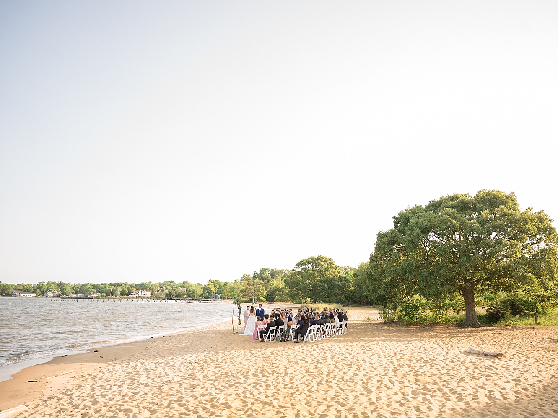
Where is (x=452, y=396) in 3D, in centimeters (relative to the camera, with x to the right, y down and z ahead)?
(399, 432, 751)

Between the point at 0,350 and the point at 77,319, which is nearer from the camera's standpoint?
the point at 0,350

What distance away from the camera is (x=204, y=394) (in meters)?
8.13

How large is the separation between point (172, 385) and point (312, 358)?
4855 mm

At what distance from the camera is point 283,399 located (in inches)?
298

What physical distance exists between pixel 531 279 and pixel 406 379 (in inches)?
541

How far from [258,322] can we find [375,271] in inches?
398

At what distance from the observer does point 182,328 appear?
105ft

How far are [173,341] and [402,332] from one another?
1301 cm

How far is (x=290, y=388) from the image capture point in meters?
8.29

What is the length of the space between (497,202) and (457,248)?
4711 mm

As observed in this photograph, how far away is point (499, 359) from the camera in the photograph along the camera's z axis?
429 inches

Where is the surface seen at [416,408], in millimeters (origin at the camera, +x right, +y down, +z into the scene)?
(2904, 4208, 6898)

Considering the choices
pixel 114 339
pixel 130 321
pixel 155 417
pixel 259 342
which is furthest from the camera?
pixel 130 321

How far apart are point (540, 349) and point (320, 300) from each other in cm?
4917

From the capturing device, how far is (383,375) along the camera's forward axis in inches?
362

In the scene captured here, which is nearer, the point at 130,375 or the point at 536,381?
the point at 536,381

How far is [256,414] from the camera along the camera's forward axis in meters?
6.74

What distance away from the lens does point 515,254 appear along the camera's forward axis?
17899 mm

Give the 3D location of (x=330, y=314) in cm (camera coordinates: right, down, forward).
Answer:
(299, 607, 1886)

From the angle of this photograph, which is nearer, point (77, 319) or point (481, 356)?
point (481, 356)

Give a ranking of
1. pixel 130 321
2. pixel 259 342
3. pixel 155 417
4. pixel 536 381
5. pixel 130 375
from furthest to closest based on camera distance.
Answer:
pixel 130 321 → pixel 259 342 → pixel 130 375 → pixel 536 381 → pixel 155 417

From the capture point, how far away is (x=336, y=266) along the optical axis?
208 feet
